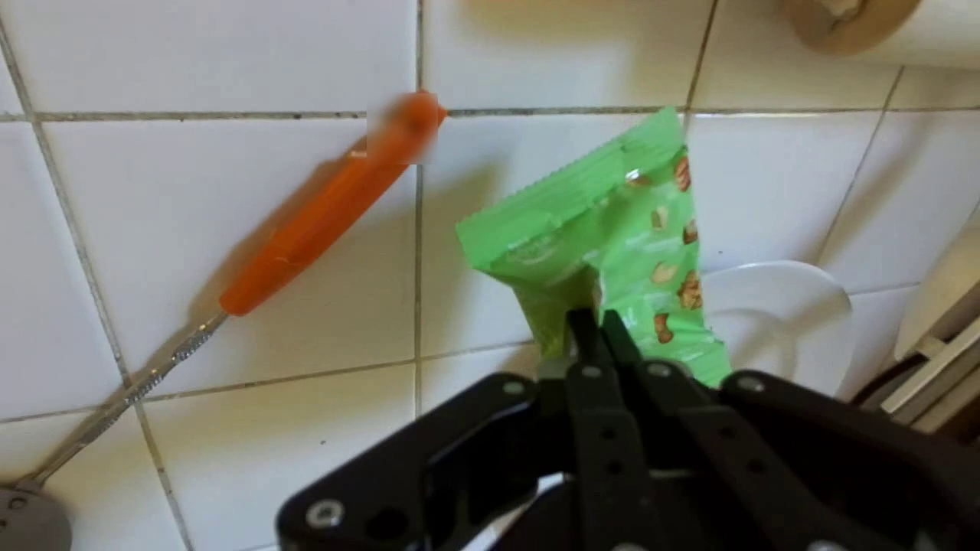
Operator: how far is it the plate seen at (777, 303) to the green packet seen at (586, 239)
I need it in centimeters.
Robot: about 18.2 centimetres
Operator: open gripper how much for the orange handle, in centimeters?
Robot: about 1.5 centimetres
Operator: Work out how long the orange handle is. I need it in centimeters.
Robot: about 10.4 centimetres
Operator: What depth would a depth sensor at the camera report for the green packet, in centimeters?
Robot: about 15.1 centimetres
